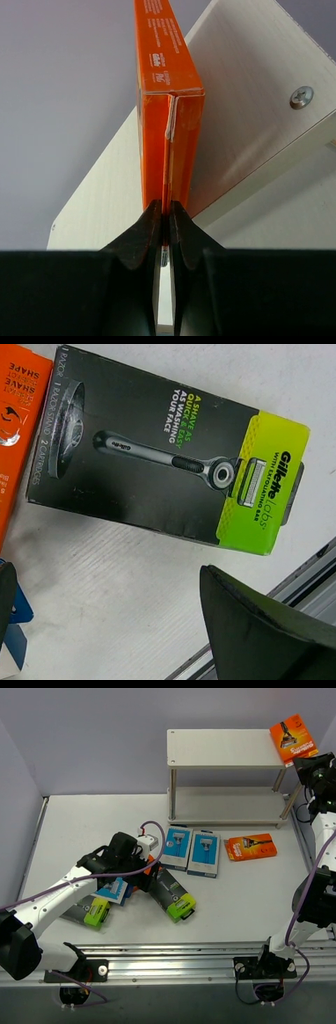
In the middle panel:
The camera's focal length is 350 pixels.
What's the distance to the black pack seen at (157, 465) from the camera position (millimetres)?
225 mm

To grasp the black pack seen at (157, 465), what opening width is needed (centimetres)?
9.5 cm

